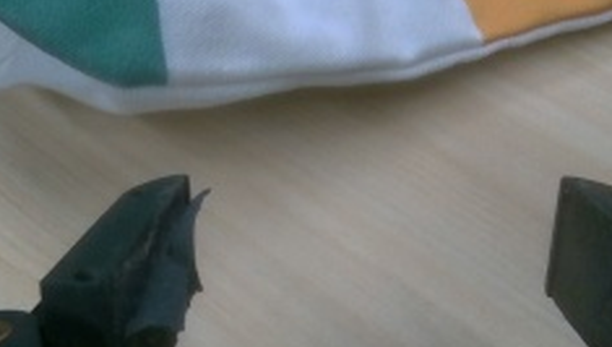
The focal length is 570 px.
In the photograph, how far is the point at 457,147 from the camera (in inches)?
6.78

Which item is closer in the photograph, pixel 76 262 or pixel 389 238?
pixel 76 262

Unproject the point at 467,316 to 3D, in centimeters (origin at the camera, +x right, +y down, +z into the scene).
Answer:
(4.3, 3.8, 14.9)

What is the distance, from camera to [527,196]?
0.542 ft

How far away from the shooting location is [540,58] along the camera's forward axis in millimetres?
187

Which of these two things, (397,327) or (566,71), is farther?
(566,71)

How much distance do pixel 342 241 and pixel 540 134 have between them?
0.071 m

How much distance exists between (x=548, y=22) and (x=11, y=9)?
0.159m

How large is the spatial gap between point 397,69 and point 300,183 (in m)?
0.046

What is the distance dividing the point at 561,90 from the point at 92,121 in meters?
0.150

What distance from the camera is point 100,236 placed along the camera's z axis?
77mm

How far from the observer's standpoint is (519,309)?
0.151 m

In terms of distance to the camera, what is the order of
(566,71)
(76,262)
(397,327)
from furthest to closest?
(566,71) → (397,327) → (76,262)

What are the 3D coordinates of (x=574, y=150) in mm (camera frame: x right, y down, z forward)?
(81, -7, 169)

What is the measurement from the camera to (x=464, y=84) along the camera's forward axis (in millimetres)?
183

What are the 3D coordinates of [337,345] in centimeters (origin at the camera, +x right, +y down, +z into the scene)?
(0.8, 4.3, 14.2)

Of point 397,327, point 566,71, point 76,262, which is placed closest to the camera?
point 76,262

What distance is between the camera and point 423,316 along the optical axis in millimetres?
148

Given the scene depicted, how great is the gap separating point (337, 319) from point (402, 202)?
3.9 centimetres

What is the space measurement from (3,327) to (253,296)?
0.287 feet

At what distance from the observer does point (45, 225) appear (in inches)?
6.39

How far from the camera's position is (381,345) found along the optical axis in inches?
5.58
